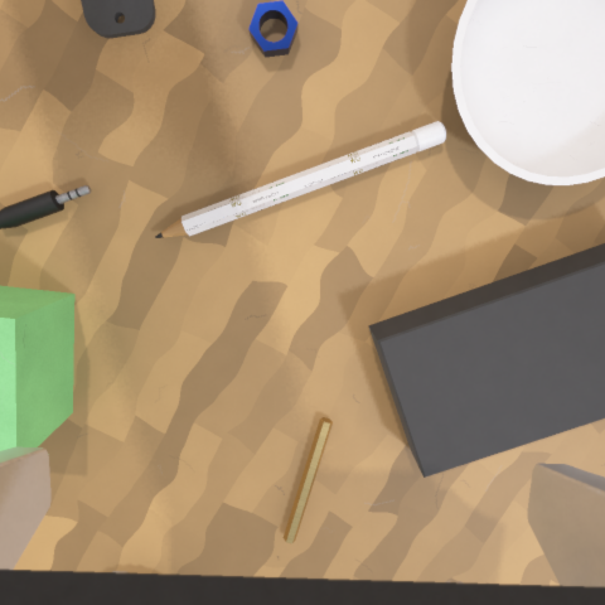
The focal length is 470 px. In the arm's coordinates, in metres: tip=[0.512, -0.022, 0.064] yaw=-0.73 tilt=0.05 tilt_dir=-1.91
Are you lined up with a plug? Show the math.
Plug: pixel (34, 208)
Where the gripper would land: (291, 335)
Offset right in the picture ≈ -0.103 m
Offset up in the picture ≈ 0.052 m
Picture right, in the arm's axes = (cos(yaw), sin(yaw)) = (cos(-0.73), sin(-0.73)) = (0.745, -0.667)
Picture up, in the arm's axes = (-sin(yaw), cos(yaw)) = (0.667, 0.745)
Move = offset right × picture right + offset up × picture up = -0.103 × (0.745, -0.667) + 0.052 × (0.667, 0.745) = (-0.042, 0.107) m
New position = tip + move = (0.512, -0.022) + (-0.042, 0.107) = (0.470, 0.085) m
Length of the move = √((-0.042)² + 0.107²) = 0.115 m
Lined up (within 0.02 m)? 0.115 ≥ 0.02, so no
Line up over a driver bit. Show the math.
Driver bit: pixel (308, 479)
Where the gripper would land: (291, 335)
Offset right in the picture ≈ 0.009 m
Offset up in the picture ≈ -0.067 m
Picture right, in the arm's axes = (cos(yaw), sin(yaw)) = (cos(-0.73), sin(-0.73)) = (0.745, -0.667)
Picture up, in the arm's axes = (-sin(yaw), cos(yaw)) = (0.667, 0.745)
Move = offset right × picture right + offset up × picture up = 0.009 × (0.745, -0.667) + (-0.067) × (0.667, 0.745) = (-0.038, -0.056) m
New position = tip + move = (0.512, -0.022) + (-0.038, -0.056) = (0.474, -0.078) m
Length of the move = √((-0.038)² + (-0.056)²) = 0.068 m
Lined up already (within 0.02 m)? 0.068 ≥ 0.02, so no
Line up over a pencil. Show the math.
Pencil: pixel (308, 180)
Where the gripper would land: (291, 335)
Offset right in the picture ≈ 0.004 m
Offset up in the picture ≈ 0.066 m
Picture right, in the arm's axes = (cos(yaw), sin(yaw)) = (cos(-0.73), sin(-0.73)) = (0.745, -0.667)
Picture up, in the arm's axes = (-sin(yaw), cos(yaw)) = (0.667, 0.745)
Move = offset right × picture right + offset up × picture up = 0.004 × (0.745, -0.667) + 0.066 × (0.667, 0.745) = (0.047, 0.047) m
New position = tip + move = (0.512, -0.022) + (0.047, 0.047) = (0.559, 0.025) m
Length of the move = √(0.047² + 0.047²) = 0.066 m
Lined up already (within 0.02 m)? 0.066 ≥ 0.02, so no
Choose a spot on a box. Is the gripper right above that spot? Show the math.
Box: pixel (532, 354)
Where the gripper would land: (291, 335)
Offset right in the picture ≈ 0.095 m
Offset up in the picture ≈ 0.002 m
Picture right, in the arm's axes = (cos(yaw), sin(yaw)) = (cos(-0.73), sin(-0.73)) = (0.745, -0.667)
Picture up, in the arm's axes = (-sin(yaw), cos(yaw)) = (0.667, 0.745)
Move = offset right × picture right + offset up × picture up = 0.095 × (0.745, -0.667) + 0.002 × (0.667, 0.745) = (0.072, -0.062) m
New position = tip + move = (0.512, -0.022) + (0.072, -0.062) = (0.584, -0.084) m
Length of the move = √(0.072² + (-0.062)²) = 0.095 m
Lined up (within 0.02 m)? 0.095 ≥ 0.02, so no
